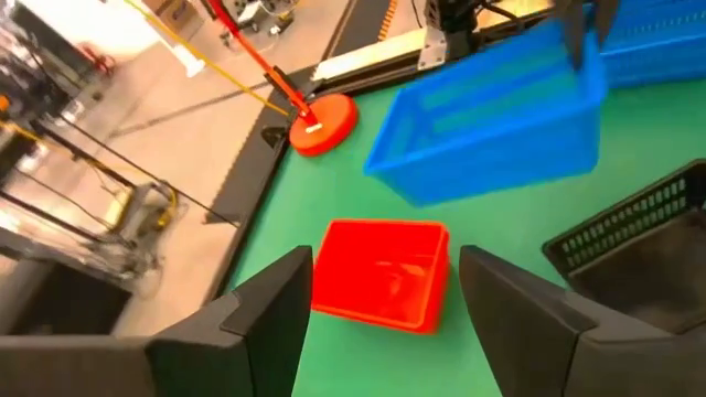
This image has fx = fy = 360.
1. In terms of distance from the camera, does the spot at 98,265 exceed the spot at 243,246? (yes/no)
Yes.
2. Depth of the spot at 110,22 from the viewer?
4.82 m.
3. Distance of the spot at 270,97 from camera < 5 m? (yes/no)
Yes.
